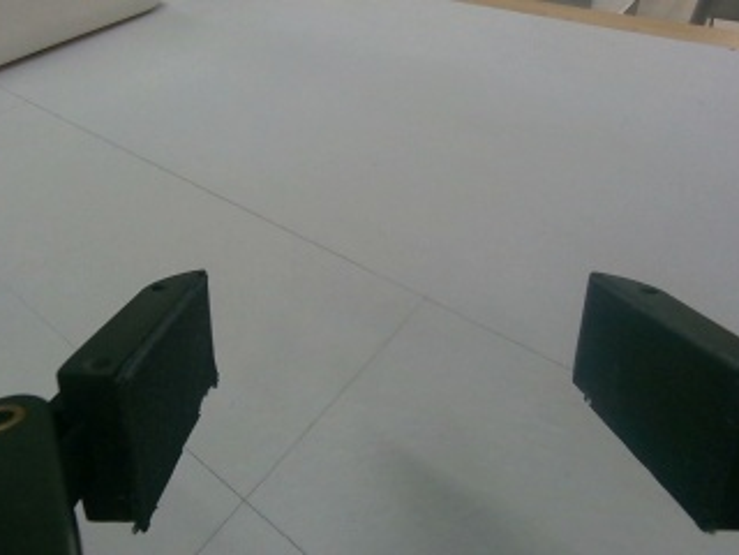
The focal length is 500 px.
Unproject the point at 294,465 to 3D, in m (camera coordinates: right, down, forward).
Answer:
(-0.022, 0.054, 0.143)

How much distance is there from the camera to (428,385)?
0.160 metres

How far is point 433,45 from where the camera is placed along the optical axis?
0.357 meters

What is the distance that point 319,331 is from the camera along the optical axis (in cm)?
17.7

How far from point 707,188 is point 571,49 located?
0.162m

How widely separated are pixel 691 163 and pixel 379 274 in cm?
16.6

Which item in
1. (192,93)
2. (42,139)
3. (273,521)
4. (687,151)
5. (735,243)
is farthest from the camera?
(192,93)

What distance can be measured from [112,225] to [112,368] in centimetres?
18.3

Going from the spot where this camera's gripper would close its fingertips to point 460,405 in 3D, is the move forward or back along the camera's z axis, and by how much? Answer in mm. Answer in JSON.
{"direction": "forward", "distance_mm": 42}

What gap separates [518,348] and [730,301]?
0.264 ft

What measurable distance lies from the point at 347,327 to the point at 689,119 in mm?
228

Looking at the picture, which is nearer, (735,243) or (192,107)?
(735,243)

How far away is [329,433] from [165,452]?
0.078 meters

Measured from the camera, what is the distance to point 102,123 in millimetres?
291

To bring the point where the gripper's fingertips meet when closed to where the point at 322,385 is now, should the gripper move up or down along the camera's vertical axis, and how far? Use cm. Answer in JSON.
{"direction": "down", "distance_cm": 2.8}

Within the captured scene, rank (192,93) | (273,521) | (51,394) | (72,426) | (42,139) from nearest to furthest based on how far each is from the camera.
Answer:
(72,426) → (273,521) → (51,394) → (42,139) → (192,93)

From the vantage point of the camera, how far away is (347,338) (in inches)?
6.86

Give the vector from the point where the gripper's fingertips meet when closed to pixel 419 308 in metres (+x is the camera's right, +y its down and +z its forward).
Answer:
(0.014, 0.005, 0.070)

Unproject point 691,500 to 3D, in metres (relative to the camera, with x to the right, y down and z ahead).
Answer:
(0.048, 0.033, 0.076)

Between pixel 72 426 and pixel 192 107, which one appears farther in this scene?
pixel 192 107

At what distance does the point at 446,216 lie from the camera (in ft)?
0.723

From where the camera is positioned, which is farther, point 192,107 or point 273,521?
point 192,107

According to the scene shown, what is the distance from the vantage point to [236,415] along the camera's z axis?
0.506 ft

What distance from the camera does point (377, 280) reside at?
0.194 m

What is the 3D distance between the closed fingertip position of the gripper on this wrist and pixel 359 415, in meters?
0.055

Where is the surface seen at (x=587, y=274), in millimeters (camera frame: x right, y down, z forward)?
(82, -1, 193)

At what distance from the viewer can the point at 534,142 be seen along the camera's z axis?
26.1 centimetres
